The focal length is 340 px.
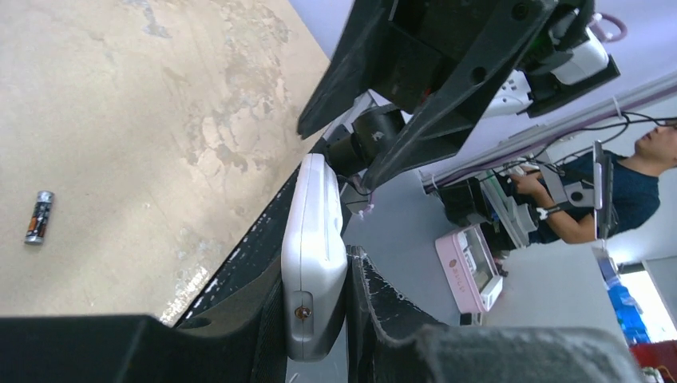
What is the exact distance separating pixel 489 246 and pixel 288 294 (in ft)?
4.992

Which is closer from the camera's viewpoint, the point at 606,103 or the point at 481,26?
the point at 481,26

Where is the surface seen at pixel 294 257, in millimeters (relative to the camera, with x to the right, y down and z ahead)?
(-15, 19, 104)

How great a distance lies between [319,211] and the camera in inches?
4.98

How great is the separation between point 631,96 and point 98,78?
830 mm

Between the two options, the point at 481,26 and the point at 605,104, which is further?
the point at 605,104

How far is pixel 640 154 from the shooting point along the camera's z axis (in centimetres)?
120.4

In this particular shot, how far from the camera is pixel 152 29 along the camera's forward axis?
409mm

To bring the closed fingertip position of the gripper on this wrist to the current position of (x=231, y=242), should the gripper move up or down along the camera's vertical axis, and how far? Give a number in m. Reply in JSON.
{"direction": "down", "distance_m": 0.031}

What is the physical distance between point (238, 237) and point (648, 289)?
3346mm

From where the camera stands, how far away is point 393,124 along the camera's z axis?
18.75 inches

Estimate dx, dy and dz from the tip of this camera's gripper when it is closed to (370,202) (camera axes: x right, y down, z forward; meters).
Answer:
(0.056, -0.010, 0.468)

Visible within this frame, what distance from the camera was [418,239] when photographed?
0.747 meters

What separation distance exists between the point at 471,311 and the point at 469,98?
68.7cm

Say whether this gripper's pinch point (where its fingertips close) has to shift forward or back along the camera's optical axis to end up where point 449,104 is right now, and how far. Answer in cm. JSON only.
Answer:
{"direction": "forward", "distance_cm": 3.3}

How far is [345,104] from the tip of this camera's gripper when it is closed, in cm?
11.2

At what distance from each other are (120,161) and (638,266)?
351.2 cm

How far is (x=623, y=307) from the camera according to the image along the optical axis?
2.355 m

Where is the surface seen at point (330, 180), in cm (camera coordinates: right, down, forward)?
(-0.7, -0.7, 16.4)

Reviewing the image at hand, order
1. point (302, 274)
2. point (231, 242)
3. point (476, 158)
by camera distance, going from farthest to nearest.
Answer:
1. point (476, 158)
2. point (231, 242)
3. point (302, 274)

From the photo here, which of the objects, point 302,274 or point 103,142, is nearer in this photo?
point 302,274

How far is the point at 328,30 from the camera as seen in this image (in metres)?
0.732

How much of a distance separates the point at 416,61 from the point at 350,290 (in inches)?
6.50

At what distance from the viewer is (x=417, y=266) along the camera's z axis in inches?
27.59

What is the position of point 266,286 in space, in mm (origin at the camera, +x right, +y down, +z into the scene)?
(-22, 26, 96)

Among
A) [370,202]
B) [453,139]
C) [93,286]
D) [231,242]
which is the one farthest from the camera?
[370,202]

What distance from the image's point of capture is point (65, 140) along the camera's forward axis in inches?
11.73
